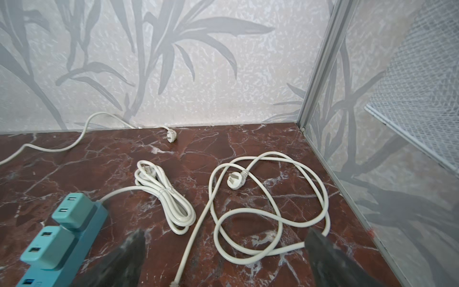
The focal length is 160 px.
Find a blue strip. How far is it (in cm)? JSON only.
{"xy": [94, 218], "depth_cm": 28.7}
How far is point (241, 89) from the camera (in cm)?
50.8
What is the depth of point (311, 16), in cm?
40.6
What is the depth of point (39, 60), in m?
0.423
